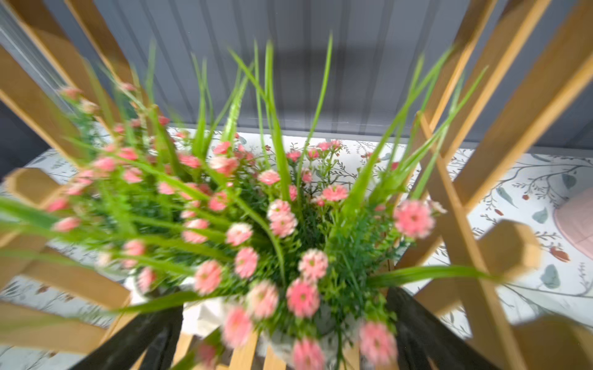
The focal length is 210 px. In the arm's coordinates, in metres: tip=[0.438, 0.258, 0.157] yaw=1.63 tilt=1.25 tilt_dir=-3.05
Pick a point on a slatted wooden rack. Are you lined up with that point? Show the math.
Slatted wooden rack: pixel (526, 346)
Going straight down, the gripper lands at: (303, 356)
Gap right in the picture ≈ 0.082 m
Gap up in the picture ≈ -0.018 m (measured parallel to the ground, though from here the point appears above the landing spot)
Picture right, in the arm's axes = (cos(yaw), sin(yaw)) = (cos(1.63), sin(1.63)) = (-0.059, 0.998)
Picture up, in the arm's axes = (-sin(yaw), cos(yaw)) = (-0.998, -0.059)
Move = gap right * picture right + gap up * picture up = 0.082 * (-0.059, 0.998) + (-0.018) * (-0.998, -0.059) = (0.013, 0.083) m
Goal = tip + move = (0.438, 0.258) + (0.013, 0.083) = (0.451, 0.341) m
Distance to move = sqrt(0.013^2 + 0.083^2) = 0.084 m
Lined up (within 0.02 m)? 0.084 >= 0.02, so no
